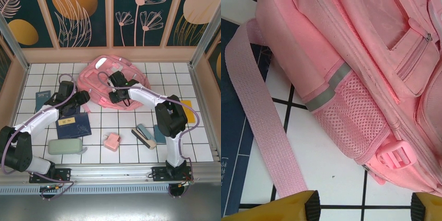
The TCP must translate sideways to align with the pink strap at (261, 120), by 95 millimetres left.
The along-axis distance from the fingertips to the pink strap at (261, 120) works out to 104 millimetres.
